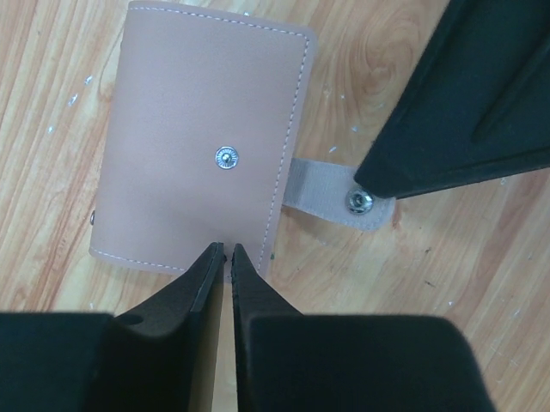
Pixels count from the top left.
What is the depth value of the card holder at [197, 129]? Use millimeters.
140 millimeters
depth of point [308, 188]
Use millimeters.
145 millimeters
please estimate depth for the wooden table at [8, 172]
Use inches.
6.0 inches
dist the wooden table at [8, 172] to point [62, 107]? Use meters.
0.038 meters
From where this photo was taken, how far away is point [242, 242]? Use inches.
5.9 inches
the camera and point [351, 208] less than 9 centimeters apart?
no
